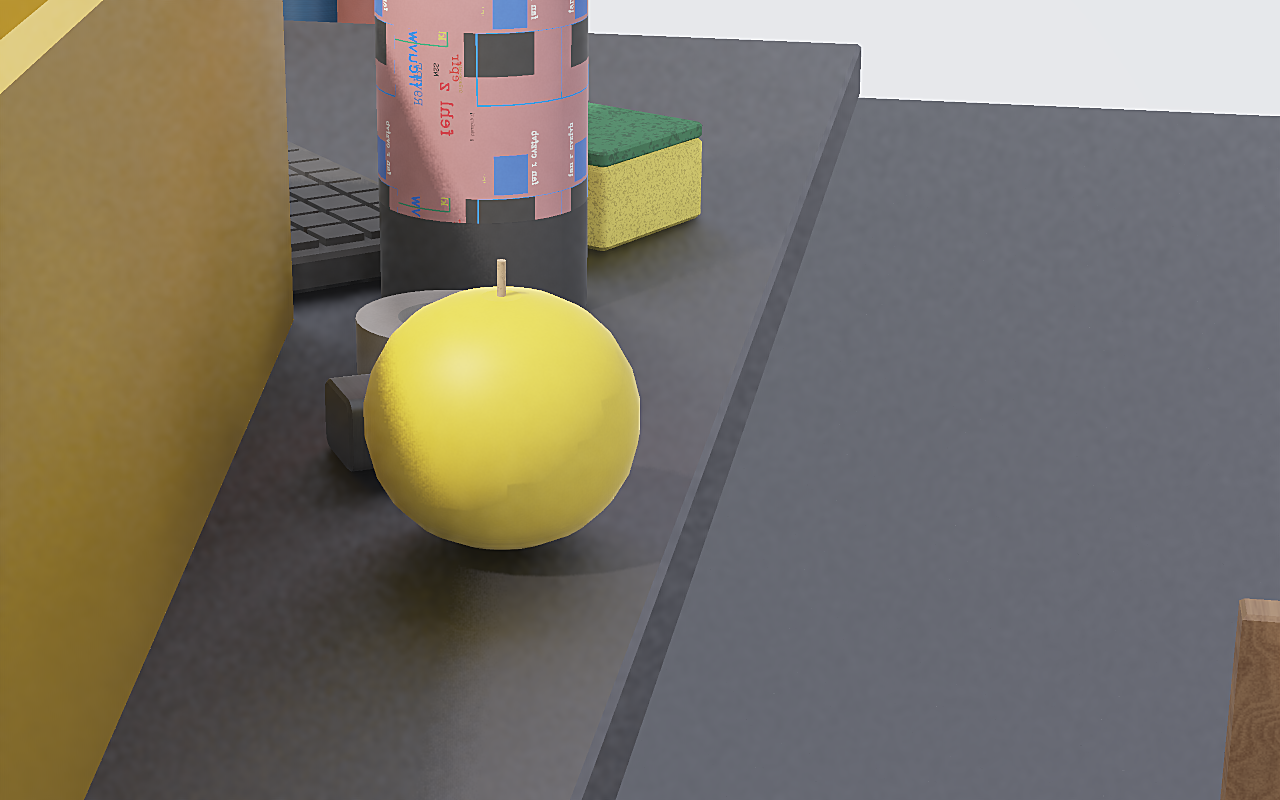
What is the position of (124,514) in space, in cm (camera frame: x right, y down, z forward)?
(-12.6, 2.8, 63.0)

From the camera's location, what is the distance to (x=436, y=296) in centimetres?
89.6

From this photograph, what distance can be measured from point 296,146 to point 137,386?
1.600 ft

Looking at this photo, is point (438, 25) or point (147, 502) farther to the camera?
point (438, 25)

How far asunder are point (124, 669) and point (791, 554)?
7.728ft

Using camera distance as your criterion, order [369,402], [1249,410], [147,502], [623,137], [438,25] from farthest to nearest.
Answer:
[1249,410] → [623,137] → [438,25] → [369,402] → [147,502]

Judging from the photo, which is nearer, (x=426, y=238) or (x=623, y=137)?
(x=426, y=238)

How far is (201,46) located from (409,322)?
10.0 cm

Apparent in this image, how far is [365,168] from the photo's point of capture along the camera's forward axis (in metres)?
1.14

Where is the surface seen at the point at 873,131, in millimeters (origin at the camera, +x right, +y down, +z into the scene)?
(448, -515, 4958)

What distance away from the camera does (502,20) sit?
34.83 inches

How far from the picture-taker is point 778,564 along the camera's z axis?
2938mm

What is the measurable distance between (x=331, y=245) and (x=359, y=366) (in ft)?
0.38

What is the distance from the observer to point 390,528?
0.74m

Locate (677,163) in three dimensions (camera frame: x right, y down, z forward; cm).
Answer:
(1.5, -9.6, 104.7)

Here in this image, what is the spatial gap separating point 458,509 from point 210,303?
0.11 meters

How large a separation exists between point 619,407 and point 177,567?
0.13m

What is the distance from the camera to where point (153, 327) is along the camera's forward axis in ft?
2.18

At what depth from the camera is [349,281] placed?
971mm

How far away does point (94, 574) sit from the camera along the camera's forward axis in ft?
1.96

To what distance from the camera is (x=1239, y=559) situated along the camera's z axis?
2.97m

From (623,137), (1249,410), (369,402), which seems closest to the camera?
(369,402)

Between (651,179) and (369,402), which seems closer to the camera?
(369,402)
